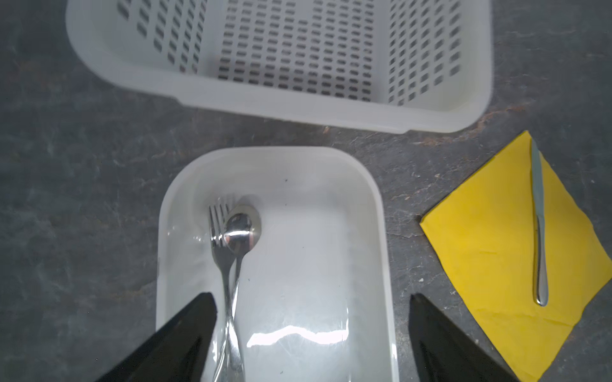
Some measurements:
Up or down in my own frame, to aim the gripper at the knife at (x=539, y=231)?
Down
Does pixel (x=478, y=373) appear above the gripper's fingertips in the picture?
No
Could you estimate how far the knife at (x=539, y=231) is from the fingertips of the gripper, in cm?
Roughly 32.4 cm
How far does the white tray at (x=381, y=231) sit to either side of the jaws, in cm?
5.7 cm to the right
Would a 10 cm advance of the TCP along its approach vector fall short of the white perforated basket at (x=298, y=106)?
No
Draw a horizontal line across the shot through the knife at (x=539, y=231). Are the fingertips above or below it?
Below
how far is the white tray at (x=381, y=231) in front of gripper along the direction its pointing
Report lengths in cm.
Roughly 7.1 cm
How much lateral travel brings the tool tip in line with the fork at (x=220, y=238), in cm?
8.5 cm to the left
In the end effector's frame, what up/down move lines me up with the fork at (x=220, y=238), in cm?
4.9 cm down
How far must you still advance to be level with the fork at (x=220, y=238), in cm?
Roughly 10.3 cm
